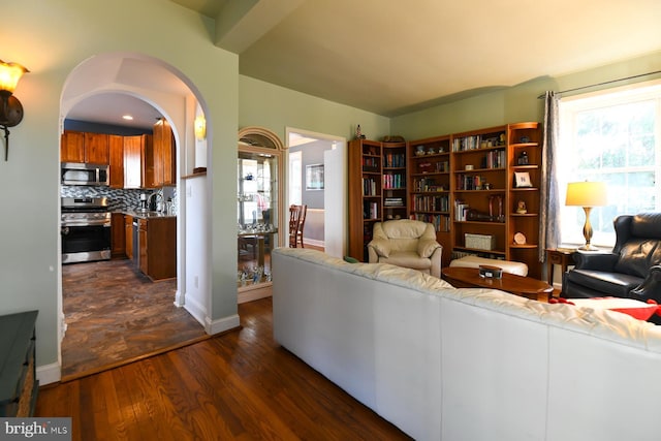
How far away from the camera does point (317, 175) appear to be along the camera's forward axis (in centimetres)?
735

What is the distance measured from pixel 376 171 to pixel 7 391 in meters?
4.66

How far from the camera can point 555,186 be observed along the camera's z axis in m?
3.78

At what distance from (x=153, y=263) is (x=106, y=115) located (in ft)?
9.74

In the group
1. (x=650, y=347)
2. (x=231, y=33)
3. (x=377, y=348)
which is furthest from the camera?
(x=231, y=33)

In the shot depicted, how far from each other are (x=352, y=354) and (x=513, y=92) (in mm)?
4272

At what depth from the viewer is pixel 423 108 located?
16.7 feet

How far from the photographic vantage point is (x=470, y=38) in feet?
9.48

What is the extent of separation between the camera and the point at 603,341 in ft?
2.88

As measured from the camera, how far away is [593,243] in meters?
3.80

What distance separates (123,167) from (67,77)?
4712mm

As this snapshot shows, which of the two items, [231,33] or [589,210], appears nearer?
[231,33]

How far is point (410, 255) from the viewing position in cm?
396

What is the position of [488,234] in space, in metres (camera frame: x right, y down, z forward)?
(2.27, 0.21, 4.41)

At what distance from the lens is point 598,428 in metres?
0.89

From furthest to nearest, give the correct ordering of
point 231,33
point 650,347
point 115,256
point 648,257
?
point 115,256 → point 648,257 → point 231,33 → point 650,347

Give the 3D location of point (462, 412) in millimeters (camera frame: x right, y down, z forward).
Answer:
(518, 756, 1203)

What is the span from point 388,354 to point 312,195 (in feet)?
20.6

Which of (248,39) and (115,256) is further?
(115,256)

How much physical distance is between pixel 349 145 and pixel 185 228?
2805 mm

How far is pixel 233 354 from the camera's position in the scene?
229cm

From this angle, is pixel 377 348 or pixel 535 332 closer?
pixel 535 332

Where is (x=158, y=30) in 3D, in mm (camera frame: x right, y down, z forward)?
(-1287, -1422, 2287)
